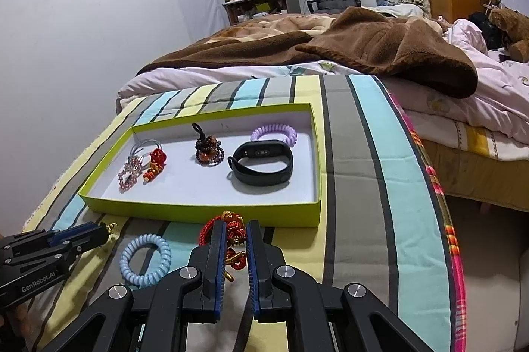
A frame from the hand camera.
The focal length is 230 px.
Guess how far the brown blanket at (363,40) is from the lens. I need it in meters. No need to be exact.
0.50m

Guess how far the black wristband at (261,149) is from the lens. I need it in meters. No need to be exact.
0.24m

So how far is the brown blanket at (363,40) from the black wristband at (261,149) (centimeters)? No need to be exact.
54cm

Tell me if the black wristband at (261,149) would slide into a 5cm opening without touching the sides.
No

